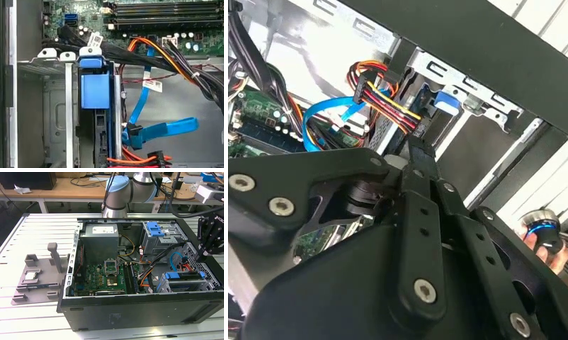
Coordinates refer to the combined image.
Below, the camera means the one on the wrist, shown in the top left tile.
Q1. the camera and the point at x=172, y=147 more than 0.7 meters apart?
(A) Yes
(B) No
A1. B

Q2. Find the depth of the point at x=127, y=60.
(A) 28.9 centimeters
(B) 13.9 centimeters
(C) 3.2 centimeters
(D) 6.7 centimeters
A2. A

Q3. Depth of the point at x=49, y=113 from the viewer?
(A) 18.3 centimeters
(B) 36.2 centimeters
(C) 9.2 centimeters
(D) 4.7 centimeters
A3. B

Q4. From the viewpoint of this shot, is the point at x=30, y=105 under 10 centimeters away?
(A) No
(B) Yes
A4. A

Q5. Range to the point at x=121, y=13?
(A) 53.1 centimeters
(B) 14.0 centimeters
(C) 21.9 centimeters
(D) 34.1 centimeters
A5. D

